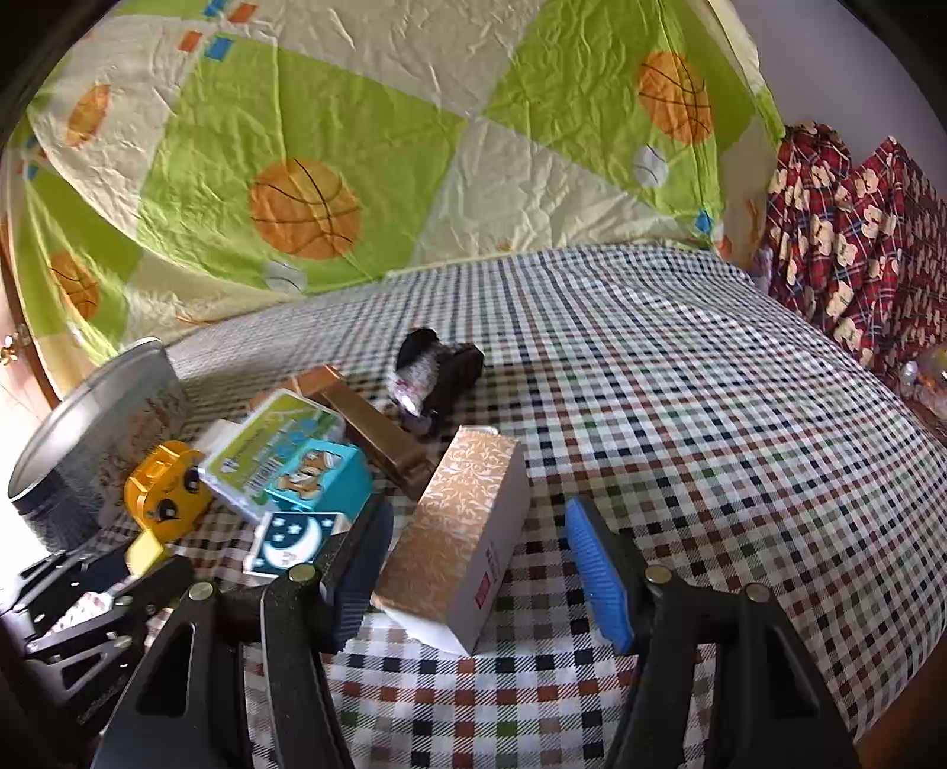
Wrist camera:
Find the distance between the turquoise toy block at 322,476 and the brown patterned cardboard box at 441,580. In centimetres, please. 8.2 cm
